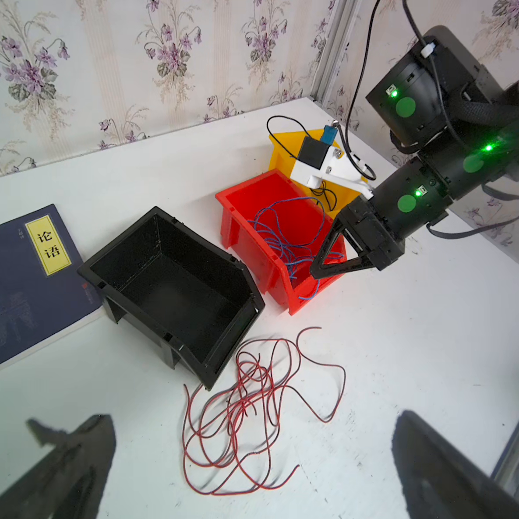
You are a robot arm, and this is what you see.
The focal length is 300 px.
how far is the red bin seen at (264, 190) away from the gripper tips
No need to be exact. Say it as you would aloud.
Forty centimetres
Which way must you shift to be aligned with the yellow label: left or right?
Left
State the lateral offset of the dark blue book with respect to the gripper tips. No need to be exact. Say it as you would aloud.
Left twenty-seven centimetres
